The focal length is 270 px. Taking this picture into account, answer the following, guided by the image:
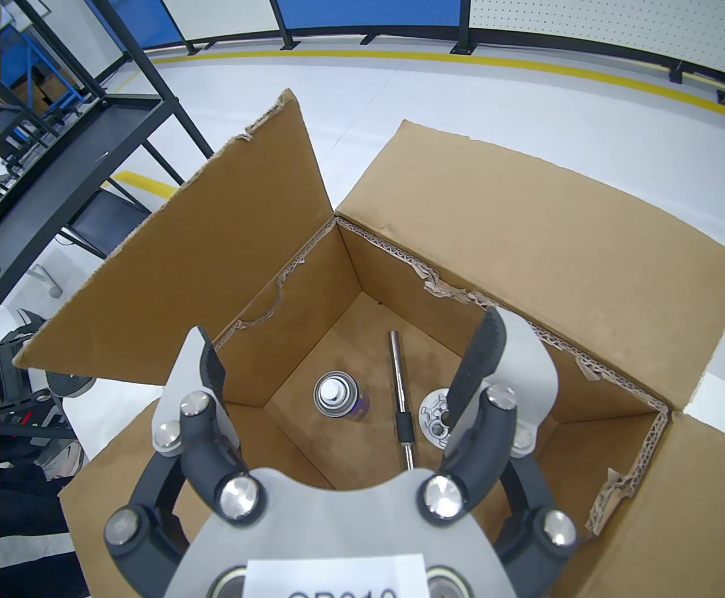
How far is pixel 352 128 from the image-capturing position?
5.027 feet

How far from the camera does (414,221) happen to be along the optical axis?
24.6 centimetres

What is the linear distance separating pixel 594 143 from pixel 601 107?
0.946 feet

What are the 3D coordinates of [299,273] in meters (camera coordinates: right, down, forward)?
(-0.057, -0.026, 0.287)

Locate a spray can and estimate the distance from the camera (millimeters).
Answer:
[338,396], 247 millimeters

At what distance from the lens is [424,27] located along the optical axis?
1.65m

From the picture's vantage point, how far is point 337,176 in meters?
1.40

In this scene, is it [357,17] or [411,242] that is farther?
[357,17]

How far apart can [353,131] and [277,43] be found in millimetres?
1435

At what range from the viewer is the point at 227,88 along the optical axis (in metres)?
1.97

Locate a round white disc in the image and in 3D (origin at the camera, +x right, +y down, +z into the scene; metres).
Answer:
(433, 422), at (0.089, 0.139, 0.310)

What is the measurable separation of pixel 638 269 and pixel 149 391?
2.009 ft

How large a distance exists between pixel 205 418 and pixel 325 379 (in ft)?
0.61

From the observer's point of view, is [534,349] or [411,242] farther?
[411,242]

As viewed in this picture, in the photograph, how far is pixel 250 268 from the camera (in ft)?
0.78

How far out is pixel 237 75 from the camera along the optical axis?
2.02m

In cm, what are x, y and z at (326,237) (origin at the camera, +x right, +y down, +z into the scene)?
(-2.9, -6.3, 28.6)

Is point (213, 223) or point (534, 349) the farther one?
point (213, 223)

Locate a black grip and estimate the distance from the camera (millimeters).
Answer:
(405, 428), 307 millimeters

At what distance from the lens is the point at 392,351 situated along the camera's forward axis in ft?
1.15
